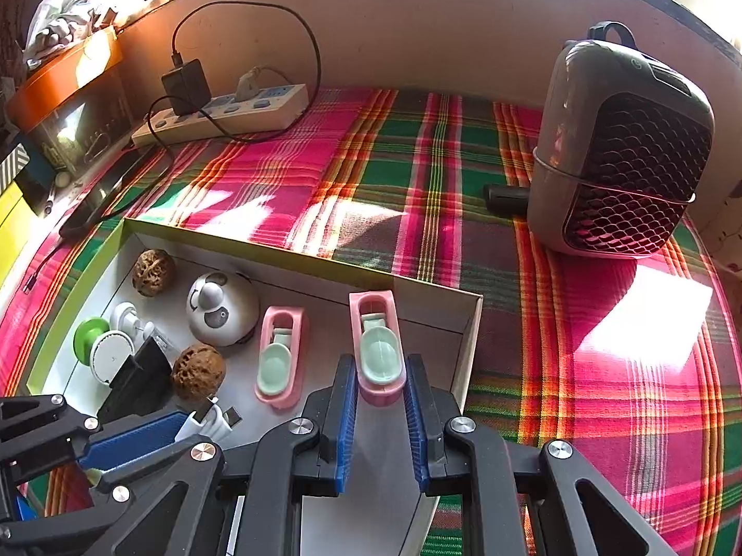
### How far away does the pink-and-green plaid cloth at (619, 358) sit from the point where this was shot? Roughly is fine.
roughly 0.14 m

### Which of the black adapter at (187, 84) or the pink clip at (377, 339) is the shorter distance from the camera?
the pink clip

